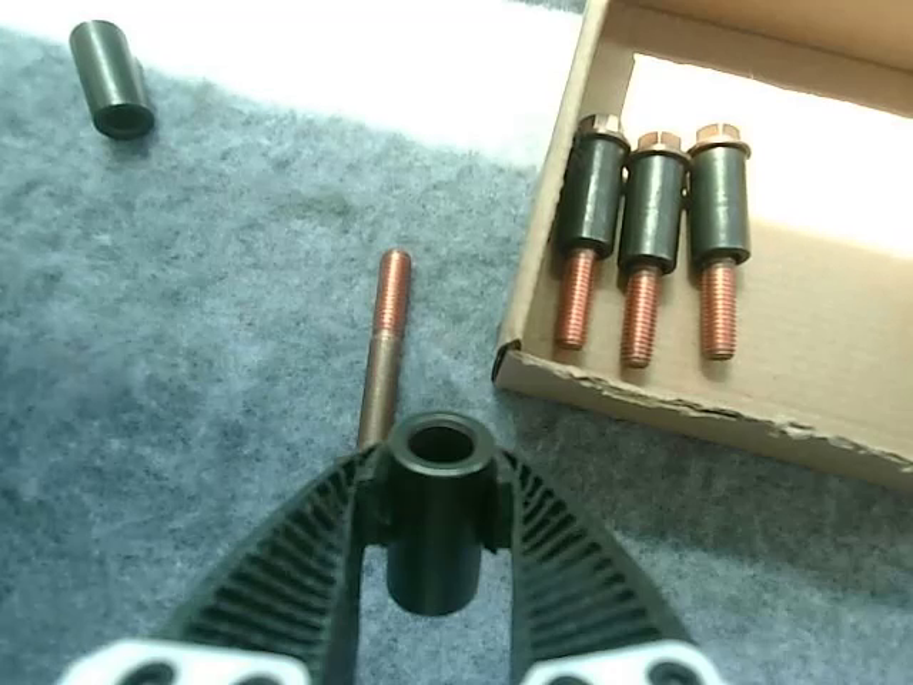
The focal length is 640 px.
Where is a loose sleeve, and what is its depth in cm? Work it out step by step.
Pixel: (113, 79)
Endpoints: (83, 88), (142, 70)
Size in the image = sqrt((142 - 83)^2 + (88 - 70)^2) = 62 px
Physical size ≈ 1.8 cm
Depth = focal length * physical size / size in the image = 640 * 1.8 / 62 = 18.6 cm
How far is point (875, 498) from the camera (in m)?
0.20
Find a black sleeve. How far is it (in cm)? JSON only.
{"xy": [431, 515], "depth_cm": 11.3}
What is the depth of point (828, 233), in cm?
21.7
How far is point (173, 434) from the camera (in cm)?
18.8
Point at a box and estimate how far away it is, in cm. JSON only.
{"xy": [856, 328], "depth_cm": 20.8}
